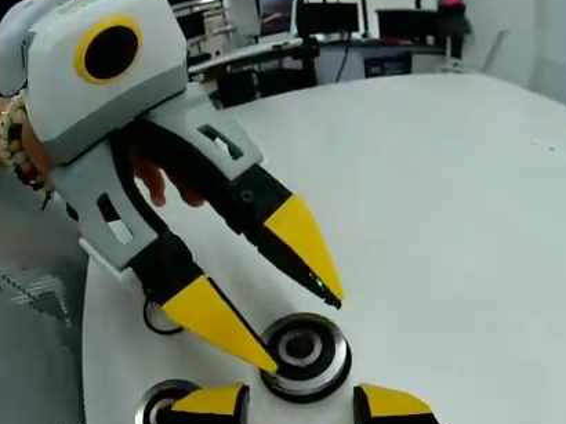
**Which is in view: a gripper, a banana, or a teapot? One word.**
Gripper

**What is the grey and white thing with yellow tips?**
It is a gripper with two jaws.

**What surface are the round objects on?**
They are on a smooth white tabletop.

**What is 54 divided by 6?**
54 divided by 6 is 9.

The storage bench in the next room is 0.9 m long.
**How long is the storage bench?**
The storage bench is 0.9 m long.

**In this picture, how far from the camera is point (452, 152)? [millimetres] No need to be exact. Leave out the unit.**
293

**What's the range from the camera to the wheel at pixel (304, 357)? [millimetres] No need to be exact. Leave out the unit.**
114

